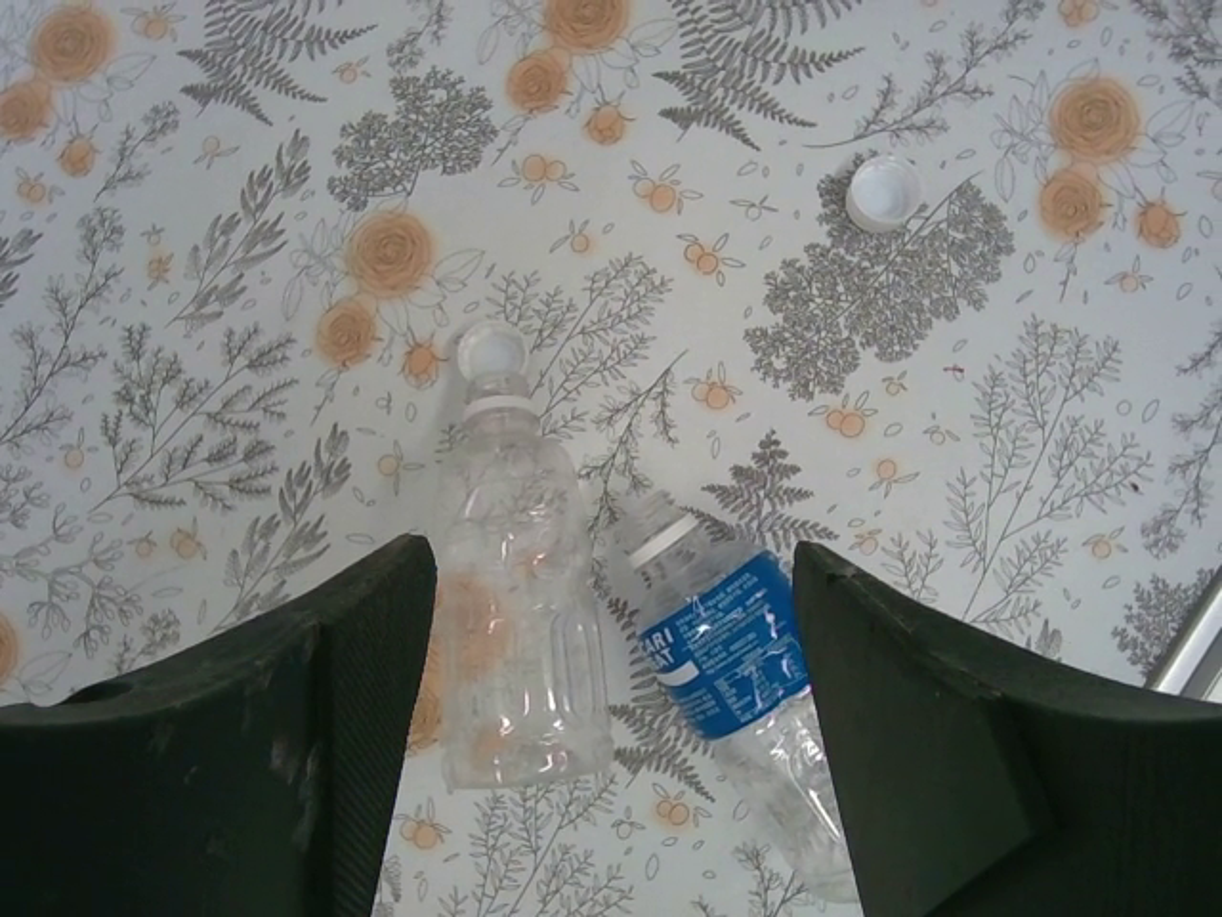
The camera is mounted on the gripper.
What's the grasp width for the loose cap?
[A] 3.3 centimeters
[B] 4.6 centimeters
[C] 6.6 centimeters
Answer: [A]
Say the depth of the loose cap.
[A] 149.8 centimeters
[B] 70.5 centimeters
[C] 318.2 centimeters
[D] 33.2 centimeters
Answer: [D]
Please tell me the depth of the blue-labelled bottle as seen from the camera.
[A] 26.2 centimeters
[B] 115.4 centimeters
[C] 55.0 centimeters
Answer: [A]
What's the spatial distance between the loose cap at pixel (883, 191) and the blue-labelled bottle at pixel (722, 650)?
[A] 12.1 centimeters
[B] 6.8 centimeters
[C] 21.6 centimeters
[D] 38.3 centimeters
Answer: [C]
